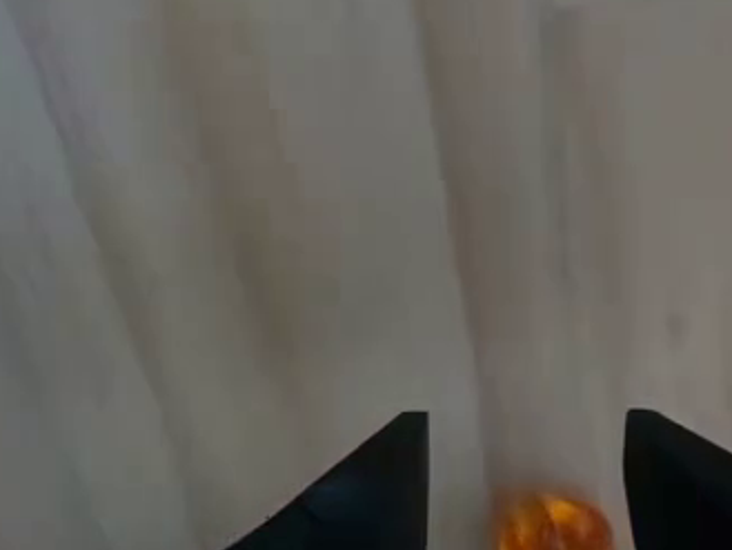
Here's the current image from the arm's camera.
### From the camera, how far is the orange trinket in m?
approx. 0.140 m

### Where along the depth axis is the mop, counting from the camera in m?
mop not found

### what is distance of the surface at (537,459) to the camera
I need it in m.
approx. 0.142 m

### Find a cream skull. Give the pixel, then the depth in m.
not visible

